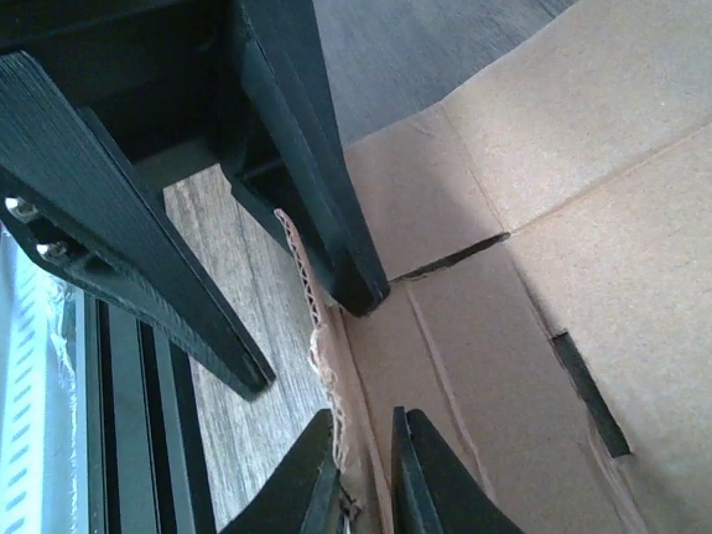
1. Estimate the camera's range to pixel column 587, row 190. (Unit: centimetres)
12.6 centimetres
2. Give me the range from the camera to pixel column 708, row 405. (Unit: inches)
3.9 inches
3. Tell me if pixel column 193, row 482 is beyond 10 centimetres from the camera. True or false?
true
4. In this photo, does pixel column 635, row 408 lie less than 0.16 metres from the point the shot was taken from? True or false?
true
